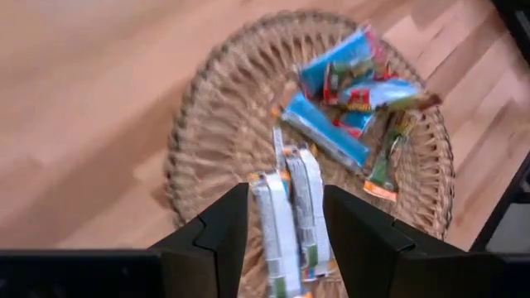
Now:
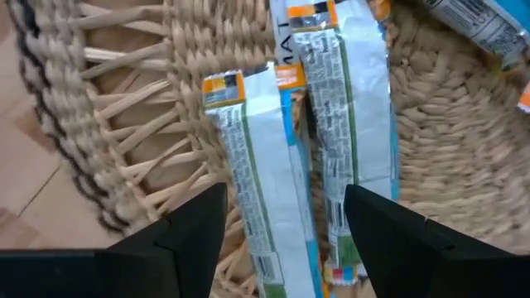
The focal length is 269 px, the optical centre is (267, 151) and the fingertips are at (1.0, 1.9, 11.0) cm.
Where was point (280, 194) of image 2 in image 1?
[283, 224]
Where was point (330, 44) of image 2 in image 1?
[300, 164]
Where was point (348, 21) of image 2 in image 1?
[304, 156]
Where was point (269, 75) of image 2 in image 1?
[276, 174]
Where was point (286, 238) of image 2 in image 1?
[285, 247]
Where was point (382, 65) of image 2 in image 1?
[318, 172]
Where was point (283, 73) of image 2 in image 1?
[281, 173]
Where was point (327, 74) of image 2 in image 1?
[299, 174]
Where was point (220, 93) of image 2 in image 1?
[257, 181]
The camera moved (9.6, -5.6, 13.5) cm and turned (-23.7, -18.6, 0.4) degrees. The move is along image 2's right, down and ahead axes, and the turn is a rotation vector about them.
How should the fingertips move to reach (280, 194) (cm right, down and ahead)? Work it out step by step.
Same point in image 1: (283, 224)
Lens distortion: small
Corrected for the turn = (283, 224) rotated by (23.7, 18.6, -0.4) degrees = (376, 110)
Disparity in x = 376 - 280 = 96 px
Pixels from centre = 376 - 267 = 109 px
Depth = (focal length * move right - pixels from centre * move ahead) / disparity = (269 * 9.6 - 109 * 13.5) / 96 = (2582.4 - 1471.5) / 96 = 1110.9 / 96 = 11.6 cm
Right of the camera = (x - centre x) * depth / focal length = (280 - 267) * 11.6 / 269 = 0.6 cm
Down from the camera = (y - centre y) * depth / focal length = (194 - 151) * 11.6 / 269 = 1.9 cm
Offset = (right, down, depth) - fingertips = (0.6, 1.9, 11.6) - (1.0, 1.9, 11.0) = (-0.4, 0.0, 0.6) cm
Between the fingers? maybe
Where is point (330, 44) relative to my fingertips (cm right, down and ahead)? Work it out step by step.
Same point in image 1: (300, 164)
Lens distortion: small
Corrected for the turn = (300, 164) rotated by (23.7, 18.6, -0.4) degrees = (403, 41)
Disparity in x = 403 - 330 = 73 px
Pixels from centre = 403 - 267 = 136 px
Depth = (focal length * move right - pixels from centre * move ahead) / disparity = (269 * 9.6 - 136 * 13.5) / 73 = (2582.4 - 1836) / 73 = 746.4 / 73 = 10.2 cm
Right of the camera = (x - centre x) * depth / focal length = (330 - 267) * 10.2 / 269 = 2.4 cm
Down from the camera = (y - centre y) * depth / focal length = (44 - 151) * 10.2 / 269 = -4.1 cm
Offset = (right, down, depth) - fingertips = (2.4, -4.1, 10.2) - (1.0, 1.9, 11.0) = (1.4, -6.0, -0.8) cm
Between the fingers? no
